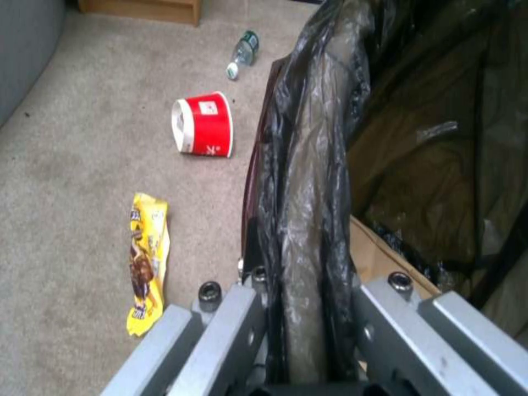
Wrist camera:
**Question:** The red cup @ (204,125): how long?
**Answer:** about 140 mm

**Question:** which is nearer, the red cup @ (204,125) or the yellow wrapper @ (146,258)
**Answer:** the yellow wrapper

